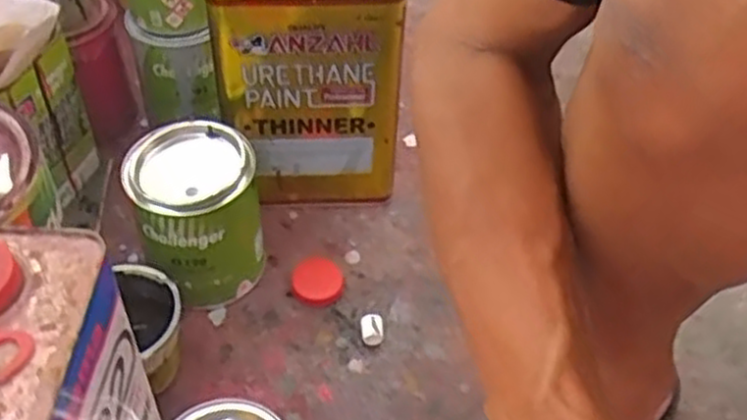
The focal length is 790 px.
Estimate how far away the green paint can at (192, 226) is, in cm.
69.3
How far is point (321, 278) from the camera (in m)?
0.71
